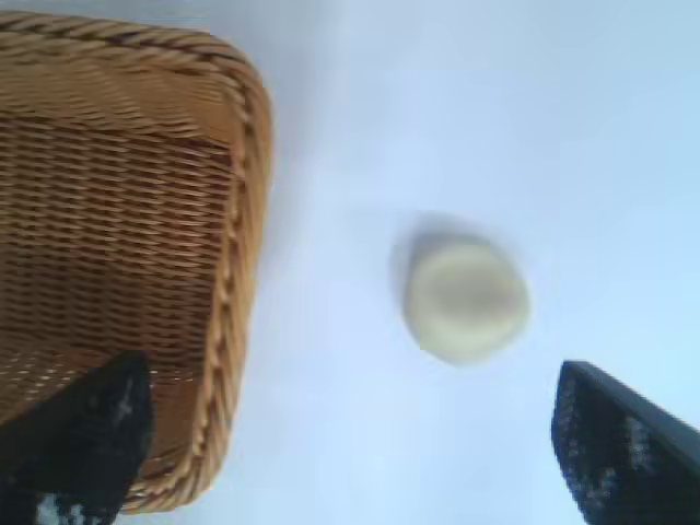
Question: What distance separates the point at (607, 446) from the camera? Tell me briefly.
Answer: Somewhere near 101 millimeters.

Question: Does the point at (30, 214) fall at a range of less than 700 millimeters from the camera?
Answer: yes

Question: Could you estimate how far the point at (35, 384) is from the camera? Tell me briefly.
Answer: 284 millimeters.

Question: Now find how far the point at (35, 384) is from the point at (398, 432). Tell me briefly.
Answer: I get 185 millimeters.

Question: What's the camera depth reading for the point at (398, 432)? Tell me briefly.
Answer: 291 millimeters or so.

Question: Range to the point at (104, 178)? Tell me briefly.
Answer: About 303 millimeters.

